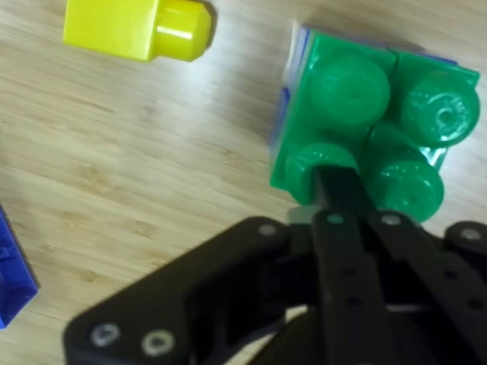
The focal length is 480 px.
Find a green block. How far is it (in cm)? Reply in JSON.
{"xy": [383, 103], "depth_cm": 16.1}
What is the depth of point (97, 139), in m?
0.251
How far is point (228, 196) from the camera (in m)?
0.260
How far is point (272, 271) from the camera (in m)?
0.118
